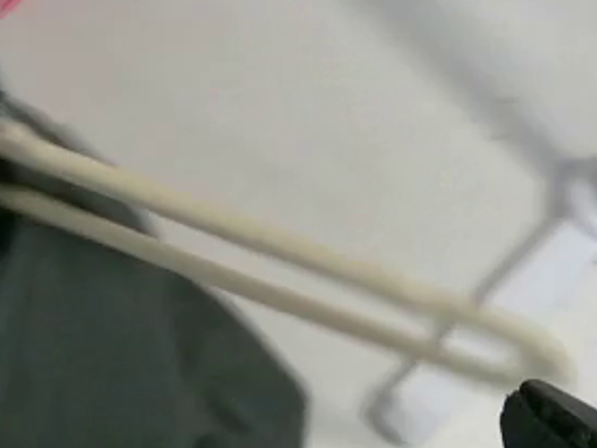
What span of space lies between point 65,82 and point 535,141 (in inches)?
11.18

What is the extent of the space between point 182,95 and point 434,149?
15.4 cm

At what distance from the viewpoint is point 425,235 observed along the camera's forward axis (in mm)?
489

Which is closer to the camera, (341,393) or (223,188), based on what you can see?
(341,393)

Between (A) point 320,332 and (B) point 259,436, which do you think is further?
(A) point 320,332

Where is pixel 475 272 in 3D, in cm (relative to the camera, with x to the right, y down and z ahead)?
(9.9, 2.8, 48.3)

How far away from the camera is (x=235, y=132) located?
503 mm

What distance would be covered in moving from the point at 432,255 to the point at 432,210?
0.092 ft

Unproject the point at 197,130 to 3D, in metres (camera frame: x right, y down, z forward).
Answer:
(-0.060, -0.055, 0.501)

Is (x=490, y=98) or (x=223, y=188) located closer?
(x=223, y=188)

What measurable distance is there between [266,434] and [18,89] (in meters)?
0.25

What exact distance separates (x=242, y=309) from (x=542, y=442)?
34.1 centimetres

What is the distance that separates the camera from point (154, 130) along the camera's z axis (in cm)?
49.9

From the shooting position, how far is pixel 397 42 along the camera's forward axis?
53.8cm

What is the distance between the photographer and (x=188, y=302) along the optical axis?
1.451 feet

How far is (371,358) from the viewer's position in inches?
18.03

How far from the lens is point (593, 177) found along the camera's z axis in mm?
480

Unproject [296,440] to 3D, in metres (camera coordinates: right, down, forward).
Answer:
(-0.001, 0.111, 0.429)

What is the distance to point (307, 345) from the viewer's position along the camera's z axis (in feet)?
1.50

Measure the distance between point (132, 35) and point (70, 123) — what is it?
0.07 metres

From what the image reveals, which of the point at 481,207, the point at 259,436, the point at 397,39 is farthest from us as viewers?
the point at 397,39

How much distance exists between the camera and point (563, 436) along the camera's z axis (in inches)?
4.77

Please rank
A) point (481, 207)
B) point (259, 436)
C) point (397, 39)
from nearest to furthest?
point (259, 436) < point (481, 207) < point (397, 39)
